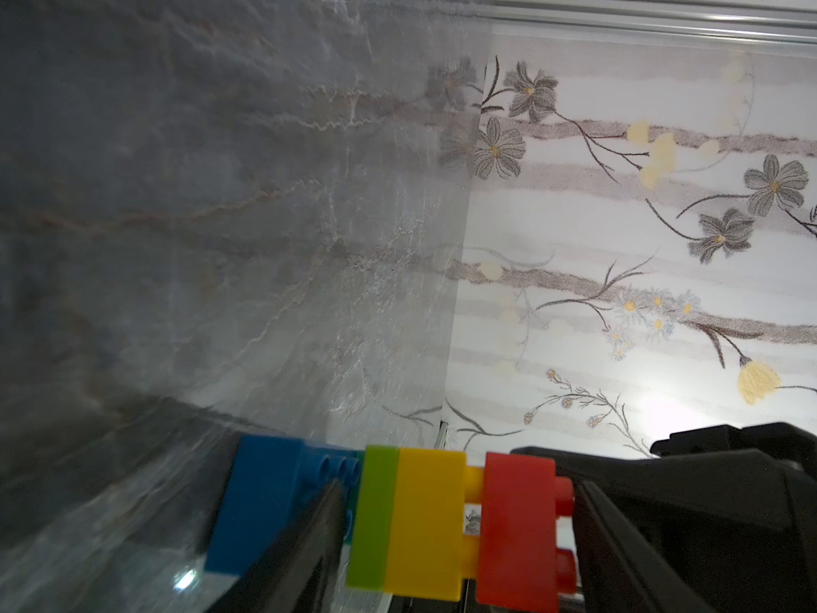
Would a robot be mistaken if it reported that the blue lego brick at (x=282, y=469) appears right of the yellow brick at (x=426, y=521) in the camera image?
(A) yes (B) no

(A)

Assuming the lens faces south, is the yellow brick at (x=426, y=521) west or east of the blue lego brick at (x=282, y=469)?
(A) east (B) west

(B)

